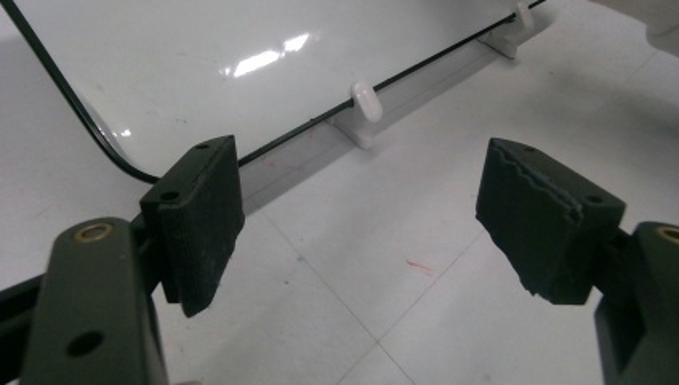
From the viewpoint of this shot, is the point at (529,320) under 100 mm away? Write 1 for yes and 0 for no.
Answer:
0
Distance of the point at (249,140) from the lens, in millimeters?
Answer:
152
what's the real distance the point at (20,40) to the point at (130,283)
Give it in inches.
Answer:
9.9
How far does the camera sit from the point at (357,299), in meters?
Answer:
0.152
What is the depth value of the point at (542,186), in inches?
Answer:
3.2
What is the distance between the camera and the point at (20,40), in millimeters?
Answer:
217
